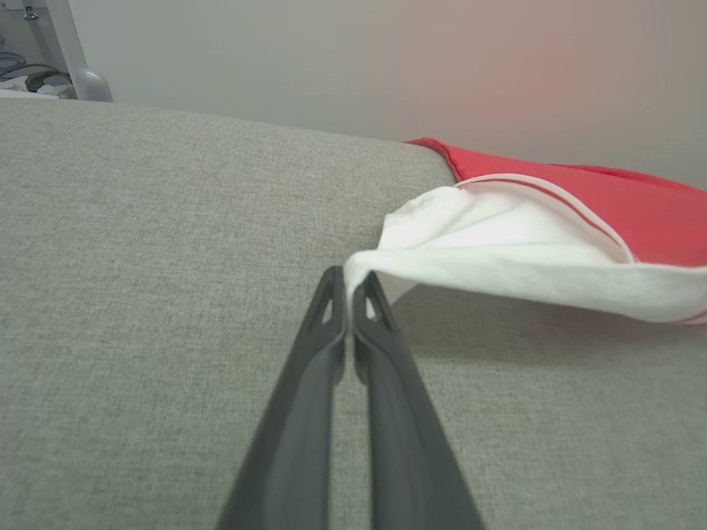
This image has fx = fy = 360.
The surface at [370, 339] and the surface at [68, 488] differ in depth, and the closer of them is the surface at [370, 339].
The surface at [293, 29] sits 40.9 cm from the camera.
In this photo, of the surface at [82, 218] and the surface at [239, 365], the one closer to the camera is the surface at [239, 365].
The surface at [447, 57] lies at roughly 43.4 cm from the camera.
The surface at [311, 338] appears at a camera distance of 7.8 cm.
